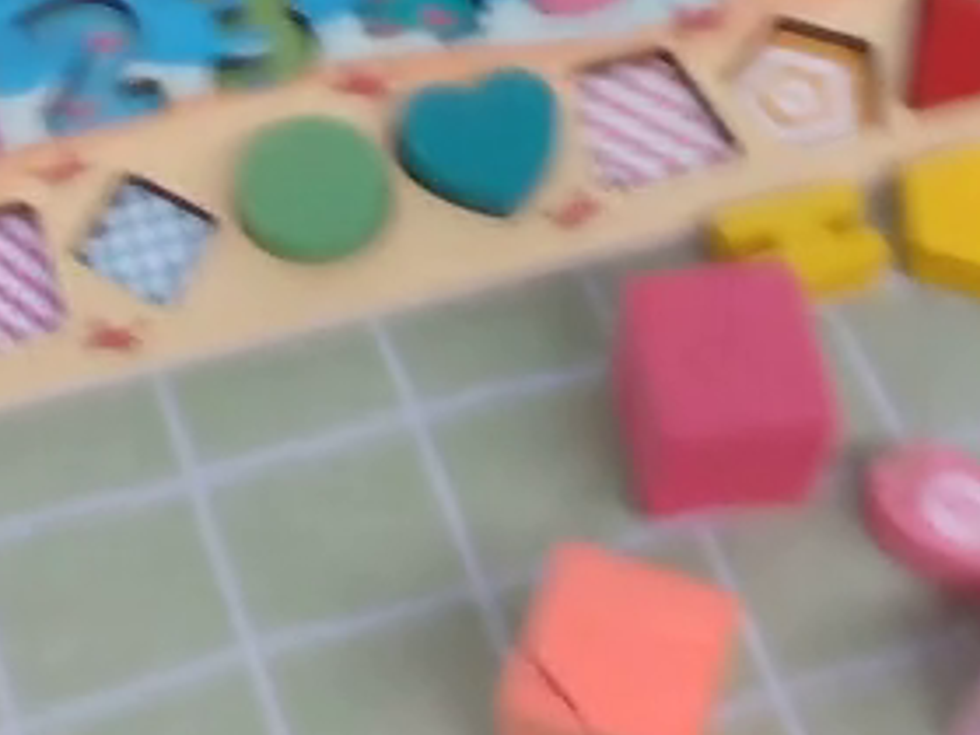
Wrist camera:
Prompt: How wide must the gripper open to fit around the magenta block at (x=726, y=397)?
Response: 43 mm

Prompt: how far is the orange block at (x=610, y=691) from the magenta block at (x=726, y=397) in real life
Response: 71 mm

Prompt: Camera distance of the orange block at (x=610, y=691)?
Response: 379 mm

Prompt: depth from camera for the magenta block at (x=726, y=397)
Response: 420 mm

